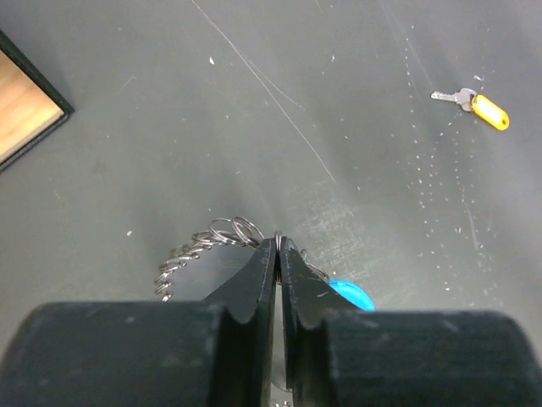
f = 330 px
Looking through the camera, the surface at (162, 281) is about 10.0 inches away.
The picture puts the surface at (179, 278) at a depth of 10.1 inches.
Between the surface at (389, 240) and the surface at (75, 265), the one that comes first in depth is the surface at (75, 265).
